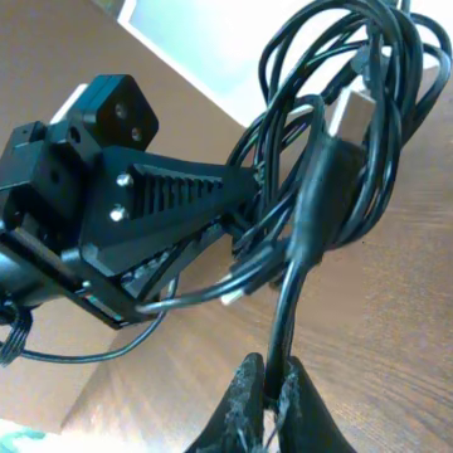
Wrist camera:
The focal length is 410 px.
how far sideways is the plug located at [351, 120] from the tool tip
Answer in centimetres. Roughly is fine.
right by 2 centimetres

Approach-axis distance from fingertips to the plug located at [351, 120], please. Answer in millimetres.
31 millimetres

